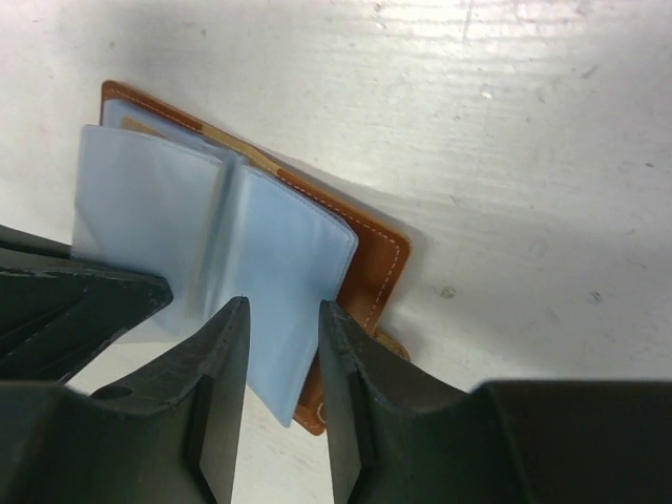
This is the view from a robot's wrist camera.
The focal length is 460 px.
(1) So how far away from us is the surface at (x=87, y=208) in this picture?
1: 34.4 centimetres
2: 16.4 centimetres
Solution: 2
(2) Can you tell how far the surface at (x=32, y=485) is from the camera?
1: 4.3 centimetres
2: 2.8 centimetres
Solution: 2
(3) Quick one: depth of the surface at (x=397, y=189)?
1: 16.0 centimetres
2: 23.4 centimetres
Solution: 1
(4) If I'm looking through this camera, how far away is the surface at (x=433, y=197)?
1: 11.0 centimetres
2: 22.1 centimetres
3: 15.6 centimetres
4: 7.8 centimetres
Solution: 3
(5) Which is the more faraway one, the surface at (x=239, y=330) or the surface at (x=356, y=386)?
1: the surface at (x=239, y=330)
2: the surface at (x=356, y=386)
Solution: 1
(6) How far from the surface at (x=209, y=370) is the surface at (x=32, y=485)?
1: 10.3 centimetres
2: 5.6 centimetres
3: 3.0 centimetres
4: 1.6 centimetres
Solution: 2
